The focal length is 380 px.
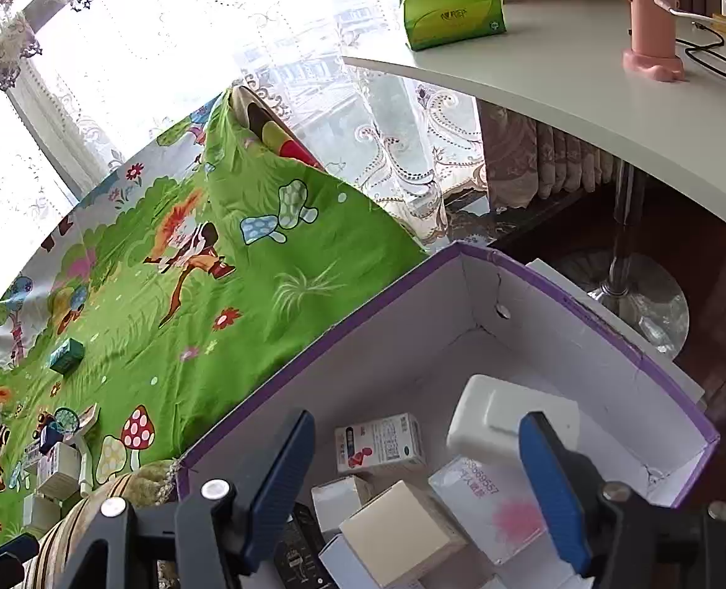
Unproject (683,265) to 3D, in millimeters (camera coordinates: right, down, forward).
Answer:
(932, -103, 828)

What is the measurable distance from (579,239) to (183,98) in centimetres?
108.5

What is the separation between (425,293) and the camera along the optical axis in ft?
1.00

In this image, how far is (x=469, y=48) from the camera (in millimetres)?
378

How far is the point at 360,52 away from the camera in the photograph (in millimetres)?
525

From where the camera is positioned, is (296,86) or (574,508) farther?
(296,86)

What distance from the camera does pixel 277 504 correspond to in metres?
0.08

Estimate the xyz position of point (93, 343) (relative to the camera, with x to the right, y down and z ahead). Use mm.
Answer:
(-412, 66, 469)

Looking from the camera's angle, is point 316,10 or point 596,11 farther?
point 316,10

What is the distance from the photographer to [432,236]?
0.97 m

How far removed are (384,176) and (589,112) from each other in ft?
2.25

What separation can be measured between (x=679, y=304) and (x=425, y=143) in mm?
760

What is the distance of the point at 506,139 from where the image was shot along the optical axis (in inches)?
33.86

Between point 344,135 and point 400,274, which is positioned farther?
point 344,135

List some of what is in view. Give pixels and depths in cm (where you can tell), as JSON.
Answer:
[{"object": "white soap-like case", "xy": [511, 417]}, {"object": "red-and-white medicine box", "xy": [378, 441], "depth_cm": 29.0}, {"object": "white curved desk", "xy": [629, 114], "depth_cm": 19.6}, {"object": "cream box", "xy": [401, 529], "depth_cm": 18.9}, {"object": "pink fan", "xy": [650, 10]}, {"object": "purple cardboard box", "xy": [648, 356], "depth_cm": 17.6}]

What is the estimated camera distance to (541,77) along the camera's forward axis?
269mm

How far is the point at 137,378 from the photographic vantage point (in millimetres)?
365

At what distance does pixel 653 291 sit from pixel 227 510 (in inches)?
41.16
